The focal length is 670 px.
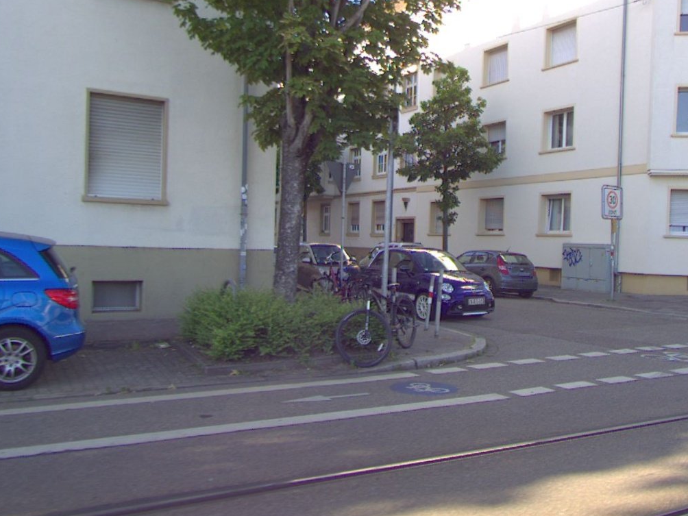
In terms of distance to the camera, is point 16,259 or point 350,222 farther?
point 350,222

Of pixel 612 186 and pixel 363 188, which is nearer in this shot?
pixel 612 186

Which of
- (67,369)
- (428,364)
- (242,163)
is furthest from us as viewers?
(242,163)

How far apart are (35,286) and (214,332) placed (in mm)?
2040

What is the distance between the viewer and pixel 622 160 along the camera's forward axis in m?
22.9

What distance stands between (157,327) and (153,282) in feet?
5.74

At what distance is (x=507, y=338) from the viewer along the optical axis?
34.9 feet

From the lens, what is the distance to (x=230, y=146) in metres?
11.6

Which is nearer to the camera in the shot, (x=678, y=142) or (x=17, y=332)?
(x=17, y=332)

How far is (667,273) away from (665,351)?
1421cm

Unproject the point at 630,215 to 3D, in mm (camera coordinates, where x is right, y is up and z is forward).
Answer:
(9760, 1381, 22690)

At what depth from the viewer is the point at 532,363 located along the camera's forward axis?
27.8ft

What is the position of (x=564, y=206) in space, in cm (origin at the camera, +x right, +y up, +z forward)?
(863, 194, 2605)

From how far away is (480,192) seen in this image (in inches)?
1171

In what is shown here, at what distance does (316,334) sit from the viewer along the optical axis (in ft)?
28.7

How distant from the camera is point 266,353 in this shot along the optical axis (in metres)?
8.28

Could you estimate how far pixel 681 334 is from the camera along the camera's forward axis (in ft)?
37.5

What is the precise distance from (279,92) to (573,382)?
6271mm

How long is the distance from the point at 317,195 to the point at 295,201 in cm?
3518

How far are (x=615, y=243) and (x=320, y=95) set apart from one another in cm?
1735

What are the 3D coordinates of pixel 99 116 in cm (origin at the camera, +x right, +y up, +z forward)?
(-385, 214, 1079)

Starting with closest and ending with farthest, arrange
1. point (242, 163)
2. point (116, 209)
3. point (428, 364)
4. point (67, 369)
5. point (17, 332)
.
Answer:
point (17, 332)
point (67, 369)
point (428, 364)
point (116, 209)
point (242, 163)

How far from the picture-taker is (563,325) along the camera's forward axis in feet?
39.7
